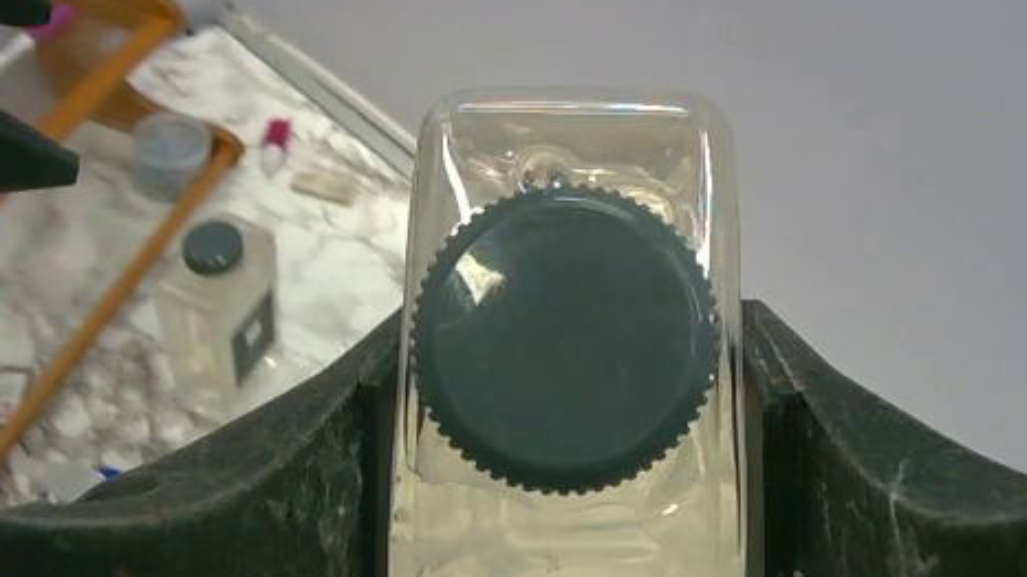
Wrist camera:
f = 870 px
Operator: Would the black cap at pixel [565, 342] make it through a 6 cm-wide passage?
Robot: Yes
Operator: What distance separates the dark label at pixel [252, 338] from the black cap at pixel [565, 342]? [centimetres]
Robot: 57.9
